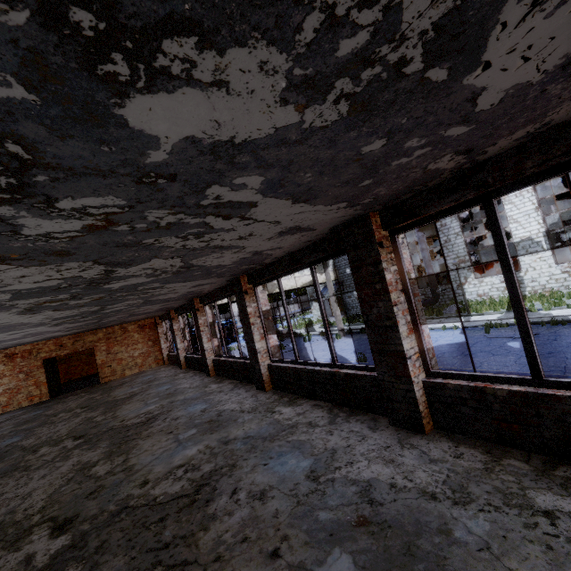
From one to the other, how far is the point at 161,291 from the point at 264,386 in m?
3.66

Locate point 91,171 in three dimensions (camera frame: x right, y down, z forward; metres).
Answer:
(-1.10, -0.64, 1.62)

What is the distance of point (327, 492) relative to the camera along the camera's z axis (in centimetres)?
326

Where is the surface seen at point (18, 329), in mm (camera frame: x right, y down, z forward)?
(-7590, 1254, 8109)

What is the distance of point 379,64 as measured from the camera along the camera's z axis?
132 cm

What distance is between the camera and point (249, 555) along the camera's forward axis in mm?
2678

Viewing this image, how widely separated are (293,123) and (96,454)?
24.7 ft

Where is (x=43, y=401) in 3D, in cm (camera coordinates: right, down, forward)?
(-1320, 629, 1555)

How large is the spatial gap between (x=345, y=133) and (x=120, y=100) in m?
1.28

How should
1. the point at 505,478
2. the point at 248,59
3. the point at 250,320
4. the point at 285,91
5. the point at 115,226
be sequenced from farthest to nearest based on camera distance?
1. the point at 250,320
2. the point at 505,478
3. the point at 115,226
4. the point at 285,91
5. the point at 248,59

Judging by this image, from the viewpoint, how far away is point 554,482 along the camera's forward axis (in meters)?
2.69

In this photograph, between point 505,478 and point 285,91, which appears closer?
point 285,91

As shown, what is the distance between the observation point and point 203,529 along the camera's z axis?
3.15 m

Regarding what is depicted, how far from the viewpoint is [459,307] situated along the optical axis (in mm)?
19266

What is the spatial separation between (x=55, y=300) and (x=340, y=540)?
222 inches

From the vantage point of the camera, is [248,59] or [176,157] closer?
[248,59]

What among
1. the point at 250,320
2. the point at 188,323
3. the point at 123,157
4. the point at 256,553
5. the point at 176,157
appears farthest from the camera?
the point at 188,323

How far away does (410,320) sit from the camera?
165 inches

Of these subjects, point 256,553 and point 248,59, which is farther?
point 256,553

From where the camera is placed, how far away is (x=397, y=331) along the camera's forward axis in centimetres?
403

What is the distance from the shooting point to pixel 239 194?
7.88 ft

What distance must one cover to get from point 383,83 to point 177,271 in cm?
448

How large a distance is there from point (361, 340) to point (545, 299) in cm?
1028
